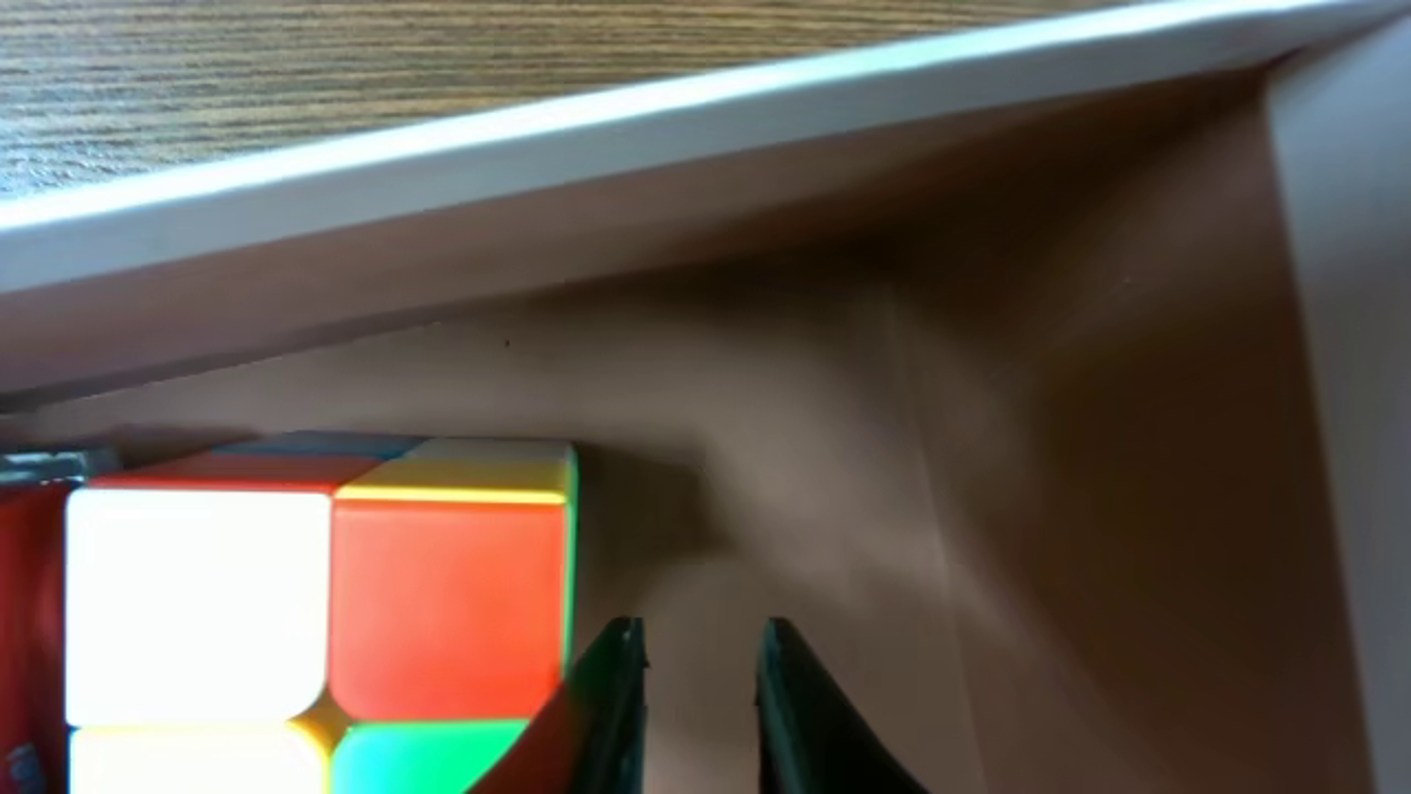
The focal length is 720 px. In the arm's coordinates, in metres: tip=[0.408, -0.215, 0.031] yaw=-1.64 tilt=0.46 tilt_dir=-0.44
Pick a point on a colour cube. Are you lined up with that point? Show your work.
Colour cube: at (331, 570)
Spot straight below the gripper: (665, 577)
Offset right in the picture: about -0.044 m
Offset up in the picture: about 0.014 m
Picture right, in the arm's axes = (cos(yaw), sin(yaw)) = (cos(-1.64), sin(-1.64)) = (-0.069, -0.998)
Picture up, in the arm's axes = (-sin(yaw), cos(yaw)) = (0.998, -0.069)
Move = offset right * picture right + offset up * picture up = -0.044 * (-0.069, -0.998) + 0.014 * (0.998, -0.069) = (0.017, 0.043) m
Target = tip + move = (0.408, -0.215) + (0.017, 0.043) = (0.425, -0.172) m
Length of the move = sqrt(0.017^2 + 0.043^2) = 0.046 m
Lined up (within 0.02 m)? 0.046 >= 0.02, so no
